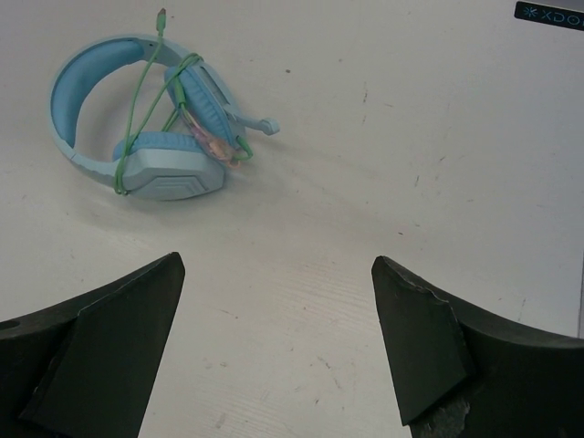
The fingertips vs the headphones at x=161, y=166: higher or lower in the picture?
Lower

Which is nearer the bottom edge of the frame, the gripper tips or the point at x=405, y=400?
The point at x=405, y=400

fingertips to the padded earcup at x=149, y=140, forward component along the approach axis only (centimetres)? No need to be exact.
20 centimetres

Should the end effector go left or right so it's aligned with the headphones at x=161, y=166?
Left

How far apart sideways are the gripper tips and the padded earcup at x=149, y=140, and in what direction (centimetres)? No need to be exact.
Left by 14 centimetres

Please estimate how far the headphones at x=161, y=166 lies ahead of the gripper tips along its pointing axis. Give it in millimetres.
183 millimetres

